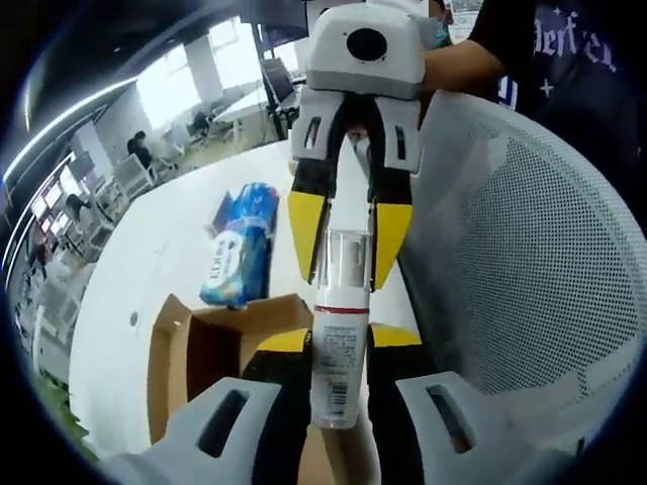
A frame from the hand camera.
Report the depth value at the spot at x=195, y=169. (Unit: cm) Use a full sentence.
The image puts the spot at x=195, y=169 at a depth of 274.2cm.
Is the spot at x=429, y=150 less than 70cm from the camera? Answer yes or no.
Yes
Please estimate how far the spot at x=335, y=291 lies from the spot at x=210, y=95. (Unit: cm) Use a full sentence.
As the crow flies, the spot at x=335, y=291 to the spot at x=210, y=95 is 535.5cm.
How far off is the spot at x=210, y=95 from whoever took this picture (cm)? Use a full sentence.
From where the picture was taken, the spot at x=210, y=95 is about 345.9cm away.
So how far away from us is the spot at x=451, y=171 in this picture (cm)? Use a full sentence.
The depth at the spot at x=451, y=171 is 22.6cm.
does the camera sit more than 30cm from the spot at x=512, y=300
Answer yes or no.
No
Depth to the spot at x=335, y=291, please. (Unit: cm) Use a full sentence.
From where the picture was taken, the spot at x=335, y=291 is about 10.5cm away.
